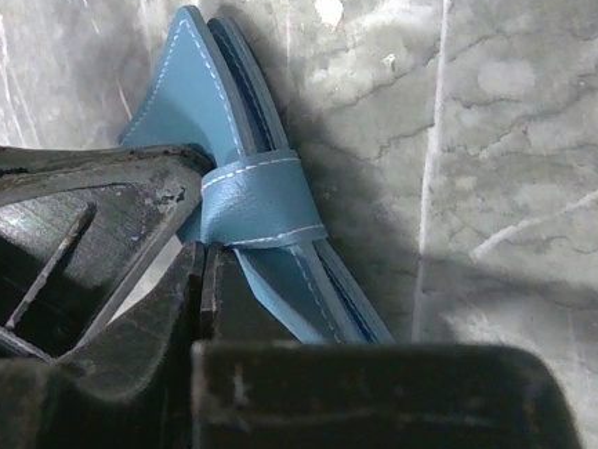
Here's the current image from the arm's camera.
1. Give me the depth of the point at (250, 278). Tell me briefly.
The depth of the point at (250, 278) is 0.15 m.
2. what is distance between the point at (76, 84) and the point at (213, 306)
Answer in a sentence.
Between the point at (76, 84) and the point at (213, 306), the distance is 0.18 m.
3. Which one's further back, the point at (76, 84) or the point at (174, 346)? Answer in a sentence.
Of the point at (76, 84) and the point at (174, 346), the one sitting further away is the point at (76, 84).
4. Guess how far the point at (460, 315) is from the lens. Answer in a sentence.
The distance between the lens and the point at (460, 315) is 0.14 m.
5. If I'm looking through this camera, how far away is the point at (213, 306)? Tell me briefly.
The camera depth at the point at (213, 306) is 0.10 m.
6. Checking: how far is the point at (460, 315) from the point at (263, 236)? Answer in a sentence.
The point at (460, 315) and the point at (263, 236) are 0.05 m apart.
